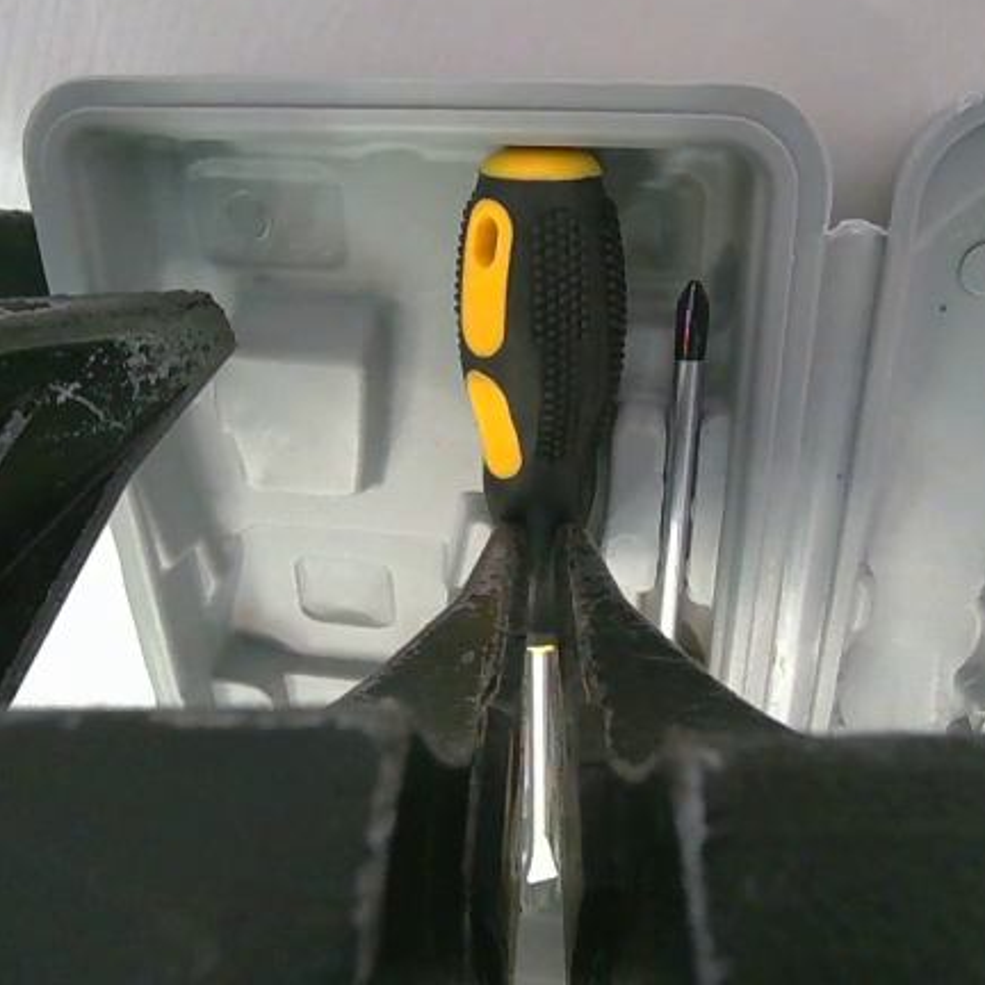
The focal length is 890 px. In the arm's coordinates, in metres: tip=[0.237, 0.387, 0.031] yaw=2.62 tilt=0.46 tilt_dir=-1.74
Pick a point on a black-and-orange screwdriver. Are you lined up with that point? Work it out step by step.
Black-and-orange screwdriver: at (539, 356)
Going straight down, the gripper lands at: (541, 537)
Error right in the picture ≈ 0.002 m
Error up in the picture ≈ 0.035 m
Picture right, in the arm's axes = (cos(yaw), sin(yaw)) = (cos(2.62), sin(2.62)) = (-0.867, 0.498)
Picture up, in the arm's axes = (-sin(yaw), cos(yaw)) = (-0.498, -0.867)
Move = error right × picture right + error up × picture up = 0.002 × (-0.867, 0.498) + 0.035 × (-0.498, -0.867) = (-0.019, -0.029) m
New position = tip + move = (0.237, 0.387) + (-0.019, -0.029) = (0.218, 0.358) m
Length of the move = √((-0.019)² + (-0.029)²) = 0.035 m
Lined up (within 0.02 m)? 0.035 ≥ 0.02, so no
